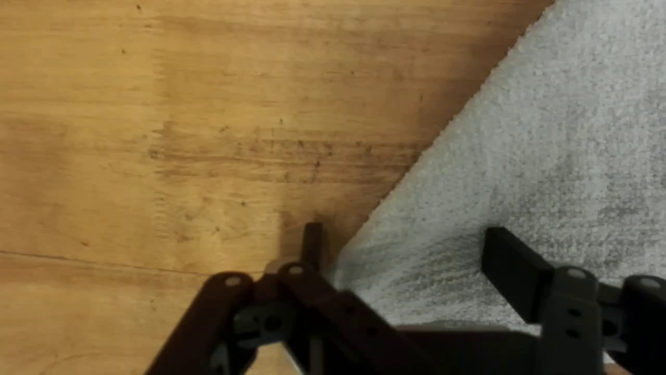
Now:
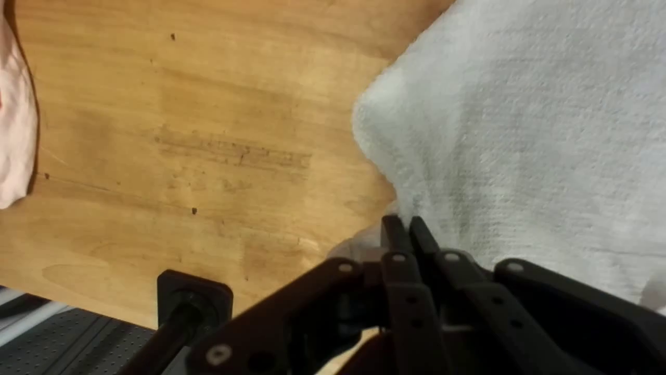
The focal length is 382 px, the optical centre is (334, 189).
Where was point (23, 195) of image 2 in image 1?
out of view
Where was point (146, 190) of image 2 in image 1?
[136, 251]
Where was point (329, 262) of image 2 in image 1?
on the gripper
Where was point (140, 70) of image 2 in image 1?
[118, 28]
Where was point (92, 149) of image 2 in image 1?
[34, 188]
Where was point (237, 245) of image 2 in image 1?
hidden
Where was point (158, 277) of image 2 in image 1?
out of view
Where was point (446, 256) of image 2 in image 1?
on the gripper
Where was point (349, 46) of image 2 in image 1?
out of view
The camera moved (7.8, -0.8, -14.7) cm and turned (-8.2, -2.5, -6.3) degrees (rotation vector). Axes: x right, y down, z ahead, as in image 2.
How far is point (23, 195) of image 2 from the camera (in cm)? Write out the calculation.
Match in image 1: out of view, so can't triangulate
Depth ≈ 36.5 cm
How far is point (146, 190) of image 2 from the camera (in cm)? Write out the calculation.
Match in image 1: (136, 251)
Lens distortion: small
With the camera's turn undone = (136, 251) rotated by (8.2, 2.5, 6.3) degrees = (156, 175)
Disparity in y = 175 − 190 = -15 px
Pixels from centre = 175 − 189 = -14 px
Depth = (focal length × move down − pixels from centre × move ahead) / disparity = (382 × (-0.8) − (-14) × (-14.7)) / (-15) = (-305.6 − 205.8) / (-15) = -511.4 / (-15) = 34.1 cm
